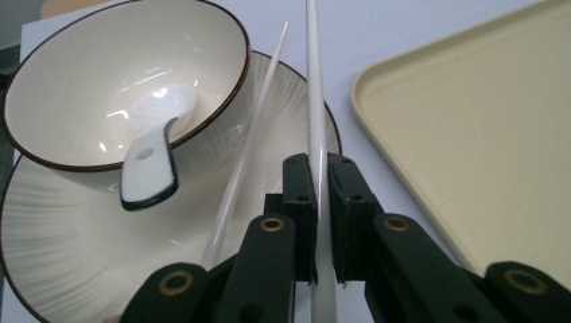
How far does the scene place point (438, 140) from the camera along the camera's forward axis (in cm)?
18.5

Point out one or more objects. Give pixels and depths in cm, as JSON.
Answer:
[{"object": "brown-rimmed bowl", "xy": [222, 54], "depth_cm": 16.7}, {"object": "plate", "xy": [61, 263], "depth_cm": 14.9}]

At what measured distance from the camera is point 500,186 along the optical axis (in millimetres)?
167

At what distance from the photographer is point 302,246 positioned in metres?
0.077

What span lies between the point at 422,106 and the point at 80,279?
0.227 meters

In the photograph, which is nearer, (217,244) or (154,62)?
(217,244)

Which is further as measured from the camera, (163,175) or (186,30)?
(186,30)

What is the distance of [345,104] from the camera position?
0.208m

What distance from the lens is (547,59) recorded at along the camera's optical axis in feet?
0.705

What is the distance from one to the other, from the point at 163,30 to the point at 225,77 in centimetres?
4.5

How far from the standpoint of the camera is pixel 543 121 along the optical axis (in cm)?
18.8

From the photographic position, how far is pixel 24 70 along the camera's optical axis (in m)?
0.140

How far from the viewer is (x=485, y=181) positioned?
0.170 meters

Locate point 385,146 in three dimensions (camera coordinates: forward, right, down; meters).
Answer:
(0.178, 0.062, -0.009)

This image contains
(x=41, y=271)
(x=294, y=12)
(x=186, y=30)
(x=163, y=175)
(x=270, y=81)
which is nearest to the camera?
(x=163, y=175)

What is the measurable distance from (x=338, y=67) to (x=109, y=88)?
15.8 cm

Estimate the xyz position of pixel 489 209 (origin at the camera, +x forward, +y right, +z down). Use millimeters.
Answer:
(161, 114, 27)

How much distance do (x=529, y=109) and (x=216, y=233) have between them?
8.57 inches
